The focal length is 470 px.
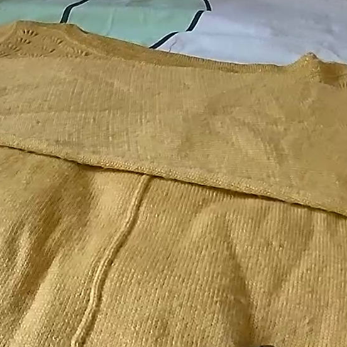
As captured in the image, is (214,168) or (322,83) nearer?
(214,168)

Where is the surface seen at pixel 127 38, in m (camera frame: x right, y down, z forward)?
(-0.030, -0.096, 0.322)

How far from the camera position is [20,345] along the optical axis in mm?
127

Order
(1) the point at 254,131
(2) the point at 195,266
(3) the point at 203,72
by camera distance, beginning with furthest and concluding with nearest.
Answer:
(3) the point at 203,72 → (1) the point at 254,131 → (2) the point at 195,266

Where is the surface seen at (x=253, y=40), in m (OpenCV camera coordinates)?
(0.059, -0.097, 0.330)

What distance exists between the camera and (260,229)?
174 millimetres

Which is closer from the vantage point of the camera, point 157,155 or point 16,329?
point 16,329

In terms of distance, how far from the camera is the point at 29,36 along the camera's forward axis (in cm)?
32.1

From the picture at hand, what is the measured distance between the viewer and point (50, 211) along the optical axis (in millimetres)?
175

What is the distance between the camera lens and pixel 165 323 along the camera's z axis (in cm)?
13.8

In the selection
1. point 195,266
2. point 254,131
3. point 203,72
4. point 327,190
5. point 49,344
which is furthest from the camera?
point 203,72

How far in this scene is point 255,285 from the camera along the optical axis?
15.5cm

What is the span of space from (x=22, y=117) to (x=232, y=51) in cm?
15.7

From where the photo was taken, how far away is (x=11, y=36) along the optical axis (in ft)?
1.05

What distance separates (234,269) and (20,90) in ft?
0.51

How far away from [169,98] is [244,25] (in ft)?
0.49

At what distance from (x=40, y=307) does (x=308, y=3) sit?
404mm

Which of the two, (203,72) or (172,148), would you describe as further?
(203,72)

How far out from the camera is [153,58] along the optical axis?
29.2 cm

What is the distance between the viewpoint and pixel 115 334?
134 millimetres

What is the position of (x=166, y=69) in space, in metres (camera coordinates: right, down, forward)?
(-0.003, -0.061, 0.272)

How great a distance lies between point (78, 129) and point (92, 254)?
75 mm
